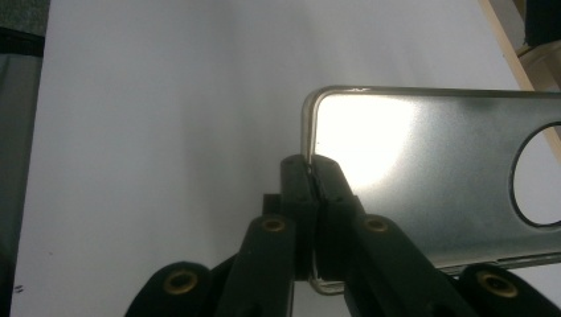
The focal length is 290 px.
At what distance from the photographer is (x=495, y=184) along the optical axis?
12.1cm

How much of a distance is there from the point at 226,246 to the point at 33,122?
0.119 m

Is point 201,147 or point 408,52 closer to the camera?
point 201,147

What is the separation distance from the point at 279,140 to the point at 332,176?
11.4cm

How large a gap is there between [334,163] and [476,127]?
6.1 centimetres

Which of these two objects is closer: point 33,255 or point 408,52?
point 33,255

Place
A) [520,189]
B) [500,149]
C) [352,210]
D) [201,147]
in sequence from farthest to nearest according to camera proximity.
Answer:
[520,189] → [201,147] → [500,149] → [352,210]

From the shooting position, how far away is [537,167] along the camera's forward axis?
32.2 cm

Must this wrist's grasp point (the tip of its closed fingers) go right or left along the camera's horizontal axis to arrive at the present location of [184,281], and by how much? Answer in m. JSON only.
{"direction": "left", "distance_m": 0.027}

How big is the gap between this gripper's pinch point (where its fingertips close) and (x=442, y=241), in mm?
66

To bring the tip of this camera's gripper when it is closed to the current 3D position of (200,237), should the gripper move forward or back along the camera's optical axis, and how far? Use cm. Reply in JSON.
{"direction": "forward", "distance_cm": 4.3}

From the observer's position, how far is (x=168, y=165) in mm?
162

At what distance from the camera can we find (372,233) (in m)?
0.065

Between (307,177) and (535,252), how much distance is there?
119 mm

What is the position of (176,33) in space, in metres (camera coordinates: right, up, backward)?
(-0.071, 0.085, -0.195)

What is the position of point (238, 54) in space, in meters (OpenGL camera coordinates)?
(-0.030, 0.076, -0.210)

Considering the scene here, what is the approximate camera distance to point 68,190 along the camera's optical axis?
5.45 inches

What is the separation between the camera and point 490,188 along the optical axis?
120 millimetres

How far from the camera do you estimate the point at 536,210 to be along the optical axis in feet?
0.953

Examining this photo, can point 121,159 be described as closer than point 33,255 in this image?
No

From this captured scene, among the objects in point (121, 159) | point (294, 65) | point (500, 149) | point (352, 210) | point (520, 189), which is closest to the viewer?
point (352, 210)

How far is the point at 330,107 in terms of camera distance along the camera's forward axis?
10.1cm

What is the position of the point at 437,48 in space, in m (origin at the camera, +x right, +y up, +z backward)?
(0.180, 0.127, -0.328)

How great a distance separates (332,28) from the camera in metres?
0.265

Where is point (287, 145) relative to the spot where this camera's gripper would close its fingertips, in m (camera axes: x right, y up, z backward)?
(-0.004, 0.016, -0.087)

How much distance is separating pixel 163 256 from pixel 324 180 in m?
0.104

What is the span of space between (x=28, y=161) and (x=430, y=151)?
7.16 inches
